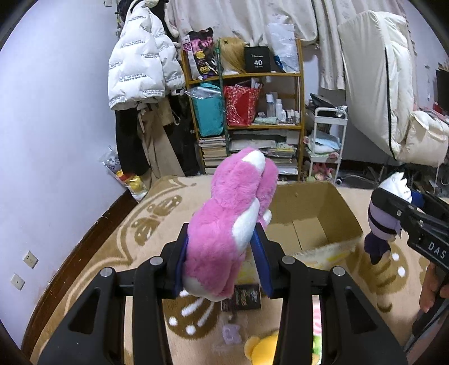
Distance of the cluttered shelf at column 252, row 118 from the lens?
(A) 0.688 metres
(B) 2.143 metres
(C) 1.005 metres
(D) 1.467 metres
(C) 1.005 metres
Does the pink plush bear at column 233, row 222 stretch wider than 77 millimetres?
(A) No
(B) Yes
(A) No
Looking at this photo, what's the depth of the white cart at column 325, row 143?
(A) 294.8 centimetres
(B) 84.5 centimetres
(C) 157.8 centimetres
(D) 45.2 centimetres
(B) 84.5 centimetres
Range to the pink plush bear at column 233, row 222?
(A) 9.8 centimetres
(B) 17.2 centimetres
(A) 9.8 centimetres
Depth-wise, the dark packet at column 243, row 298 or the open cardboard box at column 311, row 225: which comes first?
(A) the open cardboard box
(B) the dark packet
(B) the dark packet
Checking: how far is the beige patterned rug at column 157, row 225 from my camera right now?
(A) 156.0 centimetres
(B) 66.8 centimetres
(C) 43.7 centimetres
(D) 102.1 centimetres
(C) 43.7 centimetres
